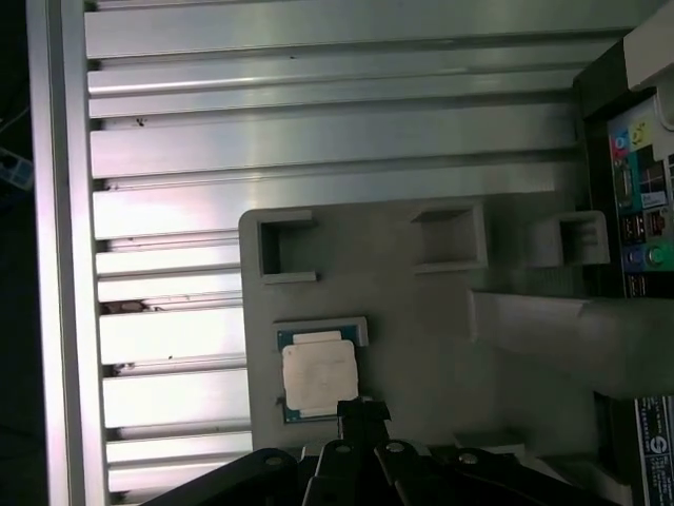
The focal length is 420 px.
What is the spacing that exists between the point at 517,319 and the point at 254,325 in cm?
15.1

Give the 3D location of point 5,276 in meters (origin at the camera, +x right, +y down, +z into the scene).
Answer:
(-0.849, 0.047, 1.056)

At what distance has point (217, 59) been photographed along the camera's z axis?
0.896 feet

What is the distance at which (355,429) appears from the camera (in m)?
0.136

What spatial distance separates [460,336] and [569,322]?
4.73 inches

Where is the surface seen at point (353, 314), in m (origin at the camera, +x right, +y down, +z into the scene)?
(0.010, 0.035, 0.261)

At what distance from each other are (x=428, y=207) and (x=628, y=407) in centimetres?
17.7

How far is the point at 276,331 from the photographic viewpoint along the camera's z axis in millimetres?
248

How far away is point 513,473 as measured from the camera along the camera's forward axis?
10.4 cm

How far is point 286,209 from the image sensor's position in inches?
10.09

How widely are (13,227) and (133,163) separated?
1061 mm

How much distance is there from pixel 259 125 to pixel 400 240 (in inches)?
4.65

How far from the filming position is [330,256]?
26.2 centimetres

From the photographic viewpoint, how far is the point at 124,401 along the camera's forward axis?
0.858 ft

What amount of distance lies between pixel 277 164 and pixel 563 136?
0.191 m

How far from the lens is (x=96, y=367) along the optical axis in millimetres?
262

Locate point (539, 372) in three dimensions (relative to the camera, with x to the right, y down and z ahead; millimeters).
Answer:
(129, 73, 264)

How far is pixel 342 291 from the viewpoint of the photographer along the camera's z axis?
26.2 centimetres
